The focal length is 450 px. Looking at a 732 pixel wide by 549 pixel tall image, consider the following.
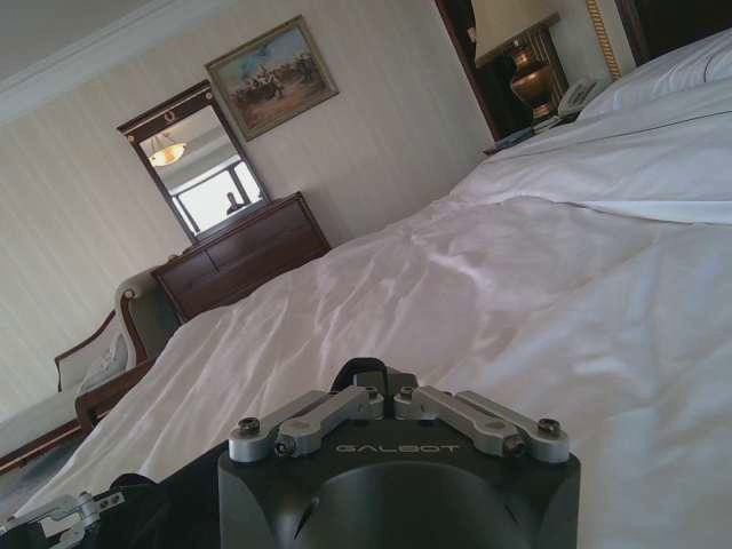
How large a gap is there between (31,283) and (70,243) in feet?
1.410

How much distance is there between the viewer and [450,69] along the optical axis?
3.411m

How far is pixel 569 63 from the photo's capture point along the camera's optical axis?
227.1 cm

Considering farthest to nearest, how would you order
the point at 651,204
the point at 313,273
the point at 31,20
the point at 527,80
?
the point at 31,20, the point at 527,80, the point at 313,273, the point at 651,204

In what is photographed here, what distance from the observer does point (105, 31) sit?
307.3 centimetres

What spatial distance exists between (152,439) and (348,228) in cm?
291.8

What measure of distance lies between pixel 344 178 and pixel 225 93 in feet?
3.497

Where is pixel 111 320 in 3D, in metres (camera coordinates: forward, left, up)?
(3.369, 1.888, -0.325)

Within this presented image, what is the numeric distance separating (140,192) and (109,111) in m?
0.602

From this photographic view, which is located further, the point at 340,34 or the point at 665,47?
the point at 340,34

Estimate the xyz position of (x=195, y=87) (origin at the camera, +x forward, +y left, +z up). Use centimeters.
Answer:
(317.0, 118.2, 135.8)

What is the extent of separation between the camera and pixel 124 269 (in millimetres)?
3421

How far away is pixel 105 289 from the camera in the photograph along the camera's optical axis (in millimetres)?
3433

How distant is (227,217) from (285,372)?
292.3cm

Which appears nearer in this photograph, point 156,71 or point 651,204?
point 651,204

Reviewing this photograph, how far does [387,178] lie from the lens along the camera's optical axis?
352.1 centimetres

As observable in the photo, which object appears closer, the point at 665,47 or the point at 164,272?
the point at 665,47

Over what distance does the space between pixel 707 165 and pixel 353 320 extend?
0.533 meters

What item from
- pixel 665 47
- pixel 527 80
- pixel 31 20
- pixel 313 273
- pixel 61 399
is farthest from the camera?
pixel 61 399

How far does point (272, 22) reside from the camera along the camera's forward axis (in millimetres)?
3215

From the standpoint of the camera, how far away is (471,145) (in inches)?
139.30

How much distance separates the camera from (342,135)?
3.423 meters

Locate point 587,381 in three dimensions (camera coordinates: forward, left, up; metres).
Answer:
(0.376, -0.191, -0.087)
